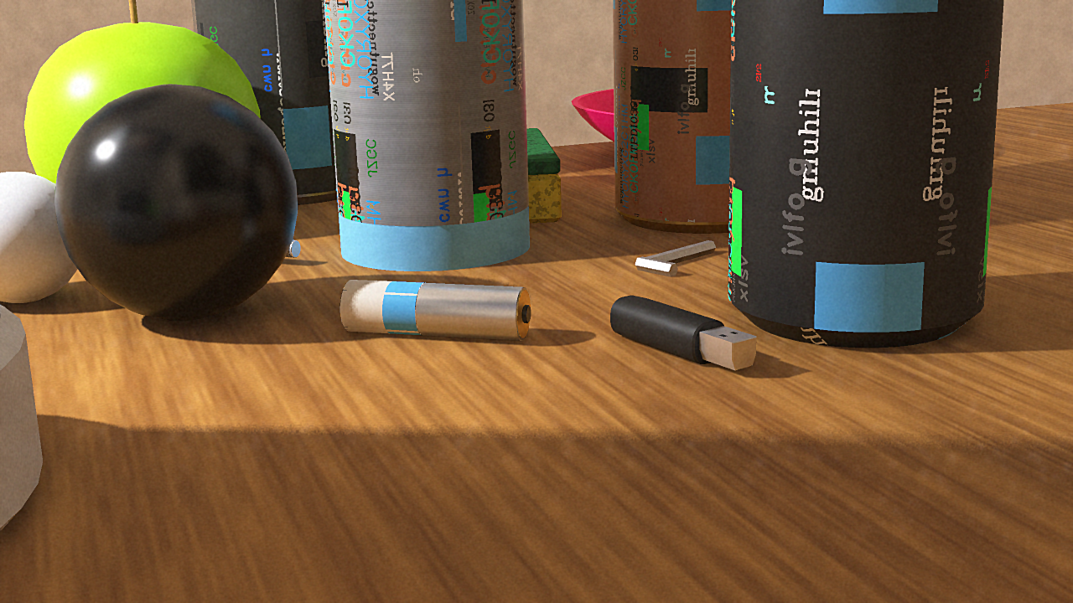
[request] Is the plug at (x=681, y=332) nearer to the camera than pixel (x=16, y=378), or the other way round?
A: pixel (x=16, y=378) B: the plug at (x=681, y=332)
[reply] A
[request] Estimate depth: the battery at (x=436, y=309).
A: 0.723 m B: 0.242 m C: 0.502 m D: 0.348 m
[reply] D
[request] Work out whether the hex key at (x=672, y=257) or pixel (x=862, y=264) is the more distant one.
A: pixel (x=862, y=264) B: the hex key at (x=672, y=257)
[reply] B
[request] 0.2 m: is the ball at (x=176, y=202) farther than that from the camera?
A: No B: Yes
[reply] B
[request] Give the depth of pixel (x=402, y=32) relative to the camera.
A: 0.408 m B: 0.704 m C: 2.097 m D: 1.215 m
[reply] A
